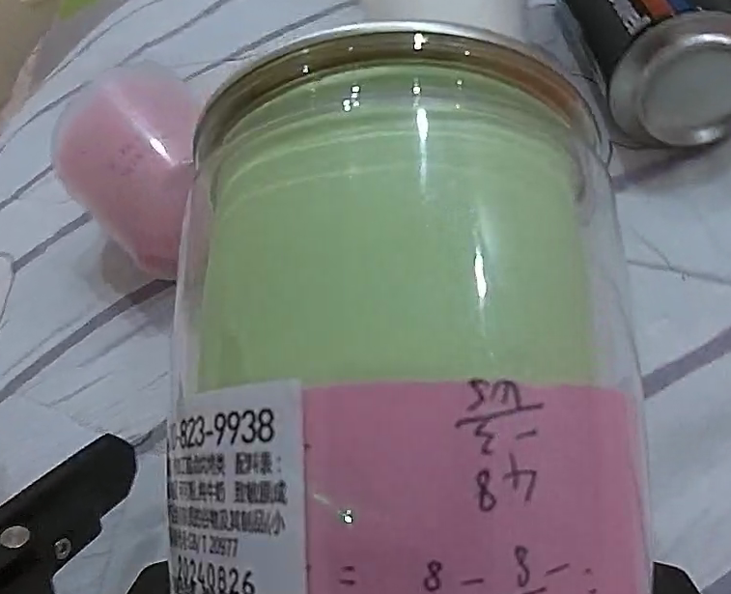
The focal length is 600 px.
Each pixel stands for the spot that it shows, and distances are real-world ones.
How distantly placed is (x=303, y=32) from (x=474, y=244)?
25.6cm

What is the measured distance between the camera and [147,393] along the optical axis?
20.2cm

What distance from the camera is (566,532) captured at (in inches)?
2.58

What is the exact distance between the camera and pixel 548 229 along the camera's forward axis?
8.1 cm

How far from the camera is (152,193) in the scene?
185 mm

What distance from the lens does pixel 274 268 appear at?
3.10 inches

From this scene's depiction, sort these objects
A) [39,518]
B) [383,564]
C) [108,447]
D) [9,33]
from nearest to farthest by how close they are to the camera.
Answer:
1. [383,564]
2. [39,518]
3. [108,447]
4. [9,33]

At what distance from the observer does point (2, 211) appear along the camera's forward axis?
0.293 meters

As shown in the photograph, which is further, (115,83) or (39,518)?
(115,83)

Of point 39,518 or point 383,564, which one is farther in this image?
point 39,518

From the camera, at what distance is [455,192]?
0.256 ft

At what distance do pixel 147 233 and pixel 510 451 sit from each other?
0.158 metres

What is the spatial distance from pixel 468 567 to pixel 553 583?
1.2 cm

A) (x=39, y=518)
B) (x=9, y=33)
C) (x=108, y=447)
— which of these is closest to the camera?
(x=39, y=518)

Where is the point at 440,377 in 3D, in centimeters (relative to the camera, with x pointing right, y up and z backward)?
(0.9, -0.9, -6.9)

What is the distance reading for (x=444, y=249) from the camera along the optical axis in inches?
2.96

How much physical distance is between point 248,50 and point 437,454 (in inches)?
11.18

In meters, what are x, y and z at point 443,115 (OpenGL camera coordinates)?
(0.011, 0.026, -0.082)

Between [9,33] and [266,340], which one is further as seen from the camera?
[9,33]

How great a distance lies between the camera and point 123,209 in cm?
19.1

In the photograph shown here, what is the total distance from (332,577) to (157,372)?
0.159 meters

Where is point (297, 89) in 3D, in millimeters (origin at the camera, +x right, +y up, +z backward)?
(-11, 32, -87)
